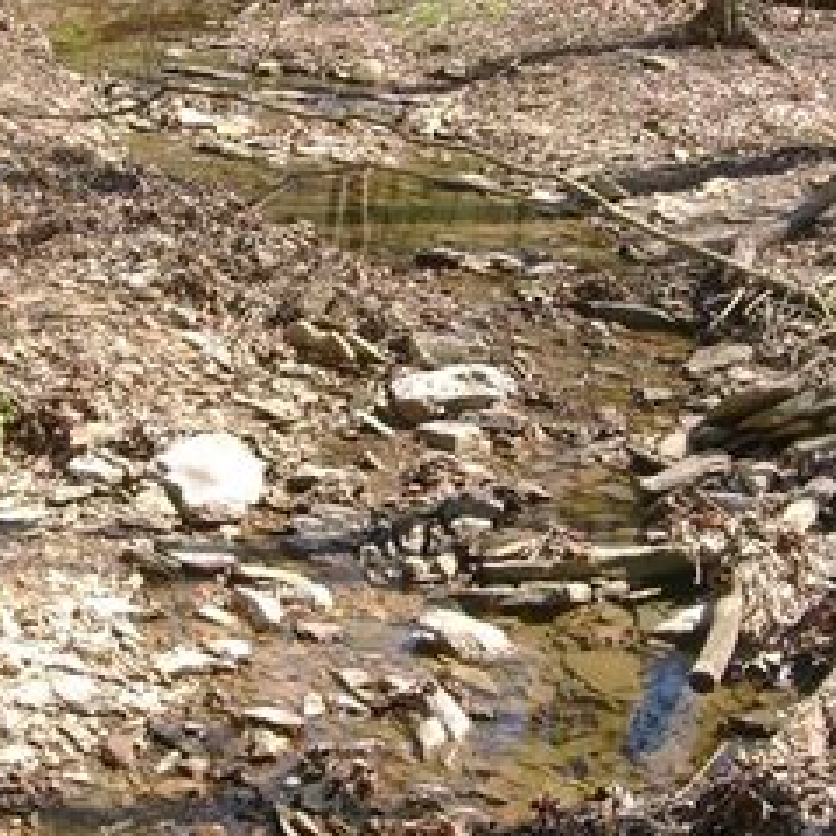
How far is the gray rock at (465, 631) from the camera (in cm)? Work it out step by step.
Edge pixels: (418, 617), (512, 657)
Physical size ~ 35.7 cm
Size in the image = sqrt((512 - 418)**2 + (657 - 617)**2) = 102 px
Focal length ~ 1940 px
Distance from the camera = focal length * physical size / size in the image = 1940 * 35.7 / 102 = 679.0 cm
